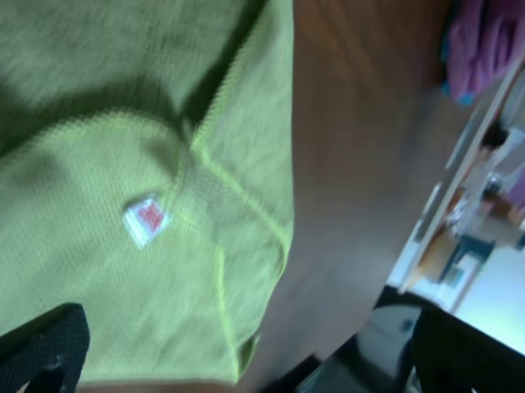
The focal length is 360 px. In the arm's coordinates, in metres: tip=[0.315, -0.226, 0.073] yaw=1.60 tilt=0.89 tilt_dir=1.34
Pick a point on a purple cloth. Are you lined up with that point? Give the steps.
Purple cloth: at (490, 25)
Spot straight below the gripper: (91, 206)
Error right in the picture ≈ 0.429 m
Error up in the picture ≈ 0.006 m
Picture right, in the arm's axes = (cos(yaw), sin(yaw)) = (cos(1.60), sin(1.60)) = (-0.029, 1.000)
Picture up, in the arm's axes = (-sin(yaw), cos(yaw)) = (-1.000, -0.029)
Move = error right * picture right + error up * picture up = 0.429 * (-0.029, 1.000) + 0.006 * (-1.000, -0.029) = (-0.018, 0.429) m
Target = tip + move = (0.315, -0.226) + (-0.018, 0.429) = (0.297, 0.203) m
Distance to move = sqrt((-0.018)^2 + 0.429^2) = 0.429 m
Lined up (within 0.02 m)? 0.429 >= 0.02, so no
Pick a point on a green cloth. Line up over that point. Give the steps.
Green cloth: at (21, 249)
Spot straight below the gripper: (91, 206)
Error right in the picture ≈ -0.026 m
Error up in the picture ≈ -0.006 m
Picture right, in the arm's axes = (cos(yaw), sin(yaw)) = (cos(1.60), sin(1.60)) = (-0.029, 1.000)
Picture up, in the arm's axes = (-sin(yaw), cos(yaw)) = (-1.000, -0.029)
Move = error right * picture right + error up * picture up = -0.026 * (-0.029, 1.000) + (-0.006) * (-1.000, -0.029) = (0.007, -0.026) m
Target = tip + move = (0.315, -0.226) + (0.007, -0.026) = (0.322, -0.252) m
Distance to move = sqrt(0.007^2 + (-0.026)^2) = 0.027 m
Lined up before the move (within 0.02 m)? 0.027 >= 0.02, so no
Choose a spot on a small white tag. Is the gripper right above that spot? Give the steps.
Small white tag: at (146, 218)
Spot straight below the gripper: (91, 206)
Error right in the picture ≈ 0.020 m
Error up in the picture ≈ -0.019 m
Picture right, in the arm's axes = (cos(yaw), sin(yaw)) = (cos(1.60), sin(1.60)) = (-0.029, 1.000)
Picture up, in the arm's axes = (-sin(yaw), cos(yaw)) = (-1.000, -0.029)
Move = error right * picture right + error up * picture up = 0.020 * (-0.029, 1.000) + (-0.019) * (-1.000, -0.029) = (0.018, 0.021) m
Target = tip + move = (0.315, -0.226) + (0.018, 0.021) = (0.333, -0.205) m
Distance to move = sqrt(0.018^2 + 0.021^2) = 0.028 m
Lined up (within 0.02 m)? 0.028 >= 0.02, so no
